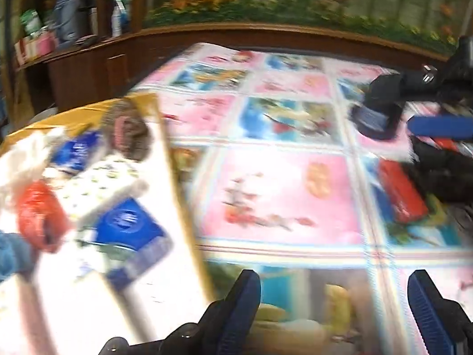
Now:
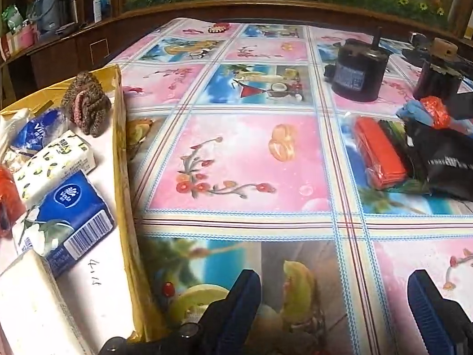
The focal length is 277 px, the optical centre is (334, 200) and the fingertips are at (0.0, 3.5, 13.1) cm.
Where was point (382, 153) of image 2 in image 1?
[403, 191]
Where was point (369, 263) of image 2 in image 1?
[394, 287]
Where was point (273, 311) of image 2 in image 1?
[318, 324]
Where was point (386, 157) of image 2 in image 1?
[407, 195]
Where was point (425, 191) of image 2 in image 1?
[439, 225]
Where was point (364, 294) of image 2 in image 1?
[391, 312]
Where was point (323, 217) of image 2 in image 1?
[356, 248]
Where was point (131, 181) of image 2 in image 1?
[182, 210]
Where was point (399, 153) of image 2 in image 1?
[417, 191]
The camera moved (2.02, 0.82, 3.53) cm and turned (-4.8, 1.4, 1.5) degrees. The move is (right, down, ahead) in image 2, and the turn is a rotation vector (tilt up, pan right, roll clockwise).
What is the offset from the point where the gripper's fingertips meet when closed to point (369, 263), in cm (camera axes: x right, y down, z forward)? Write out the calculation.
In image 1: (394, 287)
Lens distortion: too large to triangulate
Depth by eye ≈ 16.4 cm
Right of the camera = (x − centre x) × depth ÷ focal length = (369 − 334) × 16.4 ÷ 277 = 2.1 cm
Down from the camera = (y − centre y) × depth ÷ focal length = (263 − 200) × 16.4 ÷ 277 = 3.7 cm
From the fingertips = (right, down, depth) − fingertips = (2.1, 3.7, 16.4) − (0.0, 3.5, 13.1) = (2.1, 0.2, 3.3) cm
Would closing now pinch that exact spot? no
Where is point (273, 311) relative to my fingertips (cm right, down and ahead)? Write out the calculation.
In image 1: (318, 324)
Lens distortion: too large to triangulate
Depth by eye ≈ 13.3 cm
Right of the camera ≈ -3.2 cm
Down from the camera ≈ 5.7 cm
From the fingertips = (right, down, depth) − fingertips = (-3.2, 5.7, 13.3) − (0.0, 3.5, 13.1) = (-3.2, 2.2, 0.2) cm
Would closing now pinch that exact spot? no
